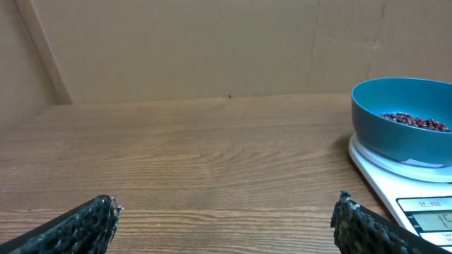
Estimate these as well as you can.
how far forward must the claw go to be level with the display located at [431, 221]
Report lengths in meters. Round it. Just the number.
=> 0.10
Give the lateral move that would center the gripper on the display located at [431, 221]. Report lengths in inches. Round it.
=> 9 right
